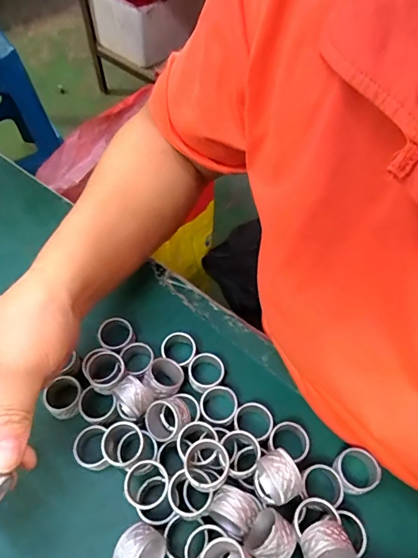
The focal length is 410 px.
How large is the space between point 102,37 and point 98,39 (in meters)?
0.032

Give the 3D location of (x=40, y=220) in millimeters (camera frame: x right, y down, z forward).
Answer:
(-177, -62, 432)

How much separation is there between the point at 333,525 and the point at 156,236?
226 mm

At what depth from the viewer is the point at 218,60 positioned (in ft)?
0.782

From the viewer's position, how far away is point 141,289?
382 mm

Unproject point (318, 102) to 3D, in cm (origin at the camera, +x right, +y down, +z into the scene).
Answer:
(5.2, -8.3, 19.3)

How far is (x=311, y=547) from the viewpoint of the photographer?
0.737ft

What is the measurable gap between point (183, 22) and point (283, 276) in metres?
1.398

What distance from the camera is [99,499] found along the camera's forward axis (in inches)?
11.29

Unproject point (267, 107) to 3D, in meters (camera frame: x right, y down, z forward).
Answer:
(0.032, -0.094, 0.225)

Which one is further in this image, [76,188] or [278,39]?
[76,188]

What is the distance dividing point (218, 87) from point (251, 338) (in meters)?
0.194

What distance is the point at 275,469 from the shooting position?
23.9 centimetres

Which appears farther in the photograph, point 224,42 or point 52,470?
point 52,470

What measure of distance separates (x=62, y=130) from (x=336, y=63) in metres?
1.729

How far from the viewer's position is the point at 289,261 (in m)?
0.236

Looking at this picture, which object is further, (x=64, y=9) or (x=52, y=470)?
(x=64, y=9)

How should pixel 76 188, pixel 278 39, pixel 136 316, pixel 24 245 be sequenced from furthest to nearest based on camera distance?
1. pixel 76 188
2. pixel 24 245
3. pixel 136 316
4. pixel 278 39

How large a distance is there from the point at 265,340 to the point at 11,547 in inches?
8.95

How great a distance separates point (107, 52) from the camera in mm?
1360

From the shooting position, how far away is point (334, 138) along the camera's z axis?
191 mm

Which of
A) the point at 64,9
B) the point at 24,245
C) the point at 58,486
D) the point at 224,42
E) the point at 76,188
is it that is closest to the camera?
the point at 224,42

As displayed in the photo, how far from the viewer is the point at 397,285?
0.200 m
